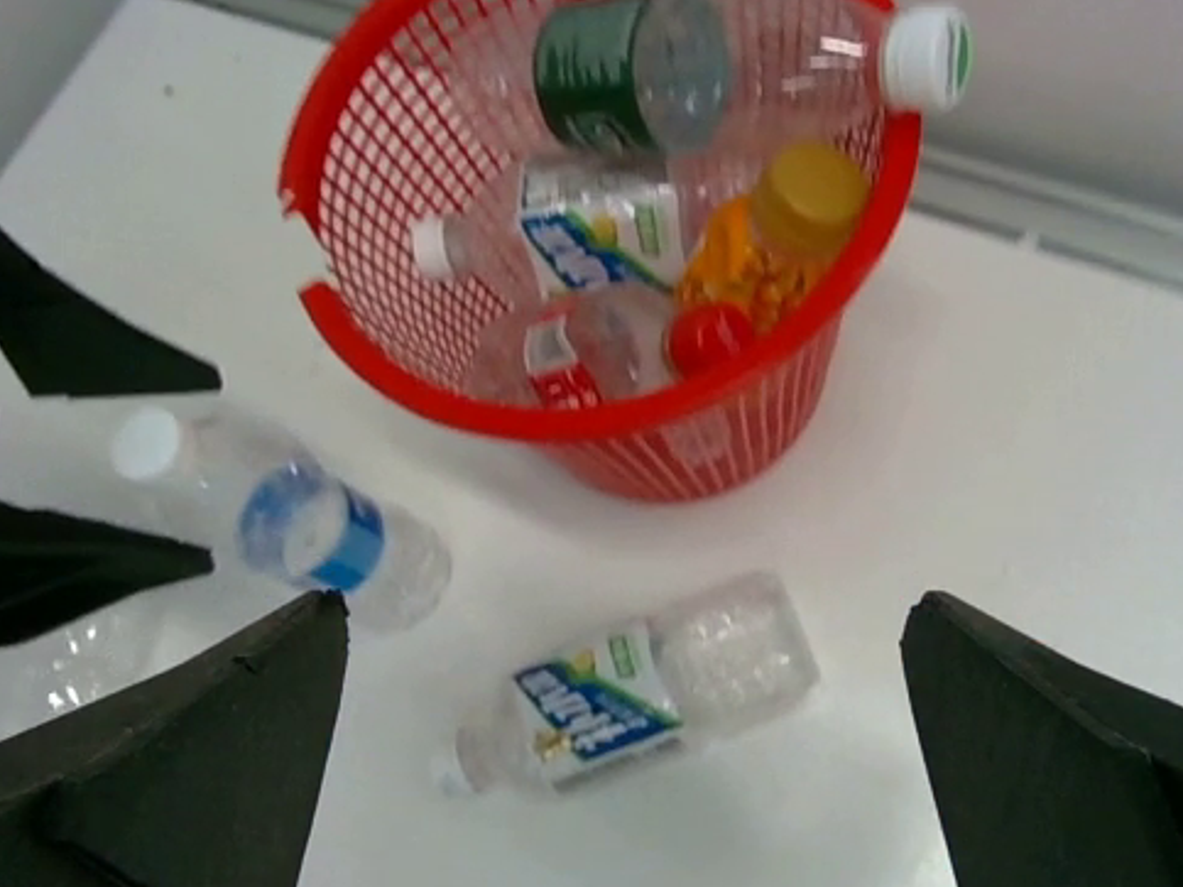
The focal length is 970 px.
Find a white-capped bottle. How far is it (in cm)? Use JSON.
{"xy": [246, 493], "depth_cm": 40.8}
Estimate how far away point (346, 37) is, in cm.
41.0
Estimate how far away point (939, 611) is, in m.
0.13
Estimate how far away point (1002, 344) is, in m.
0.54
